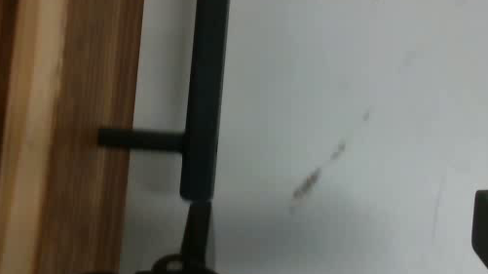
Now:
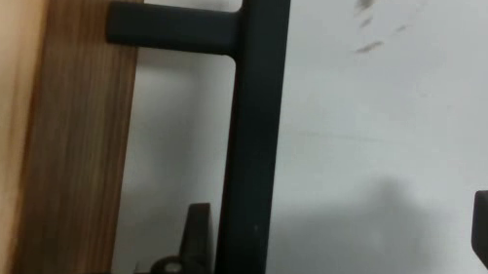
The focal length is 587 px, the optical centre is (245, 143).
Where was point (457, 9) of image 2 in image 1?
out of view
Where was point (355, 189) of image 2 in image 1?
out of view
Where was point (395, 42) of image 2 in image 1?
out of view
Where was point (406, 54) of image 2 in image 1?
out of view
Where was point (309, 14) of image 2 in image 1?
out of view
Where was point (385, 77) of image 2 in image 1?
out of view
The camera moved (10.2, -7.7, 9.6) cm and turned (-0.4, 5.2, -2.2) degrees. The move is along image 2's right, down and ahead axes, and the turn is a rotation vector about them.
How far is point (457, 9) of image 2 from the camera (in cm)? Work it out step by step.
In image 1: out of view, so can't triangulate
Estimated depth ≈ 24.4 cm
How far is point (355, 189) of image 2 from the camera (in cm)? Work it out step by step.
In image 1: out of view, so can't triangulate
Estimated depth ≈ 23.5 cm
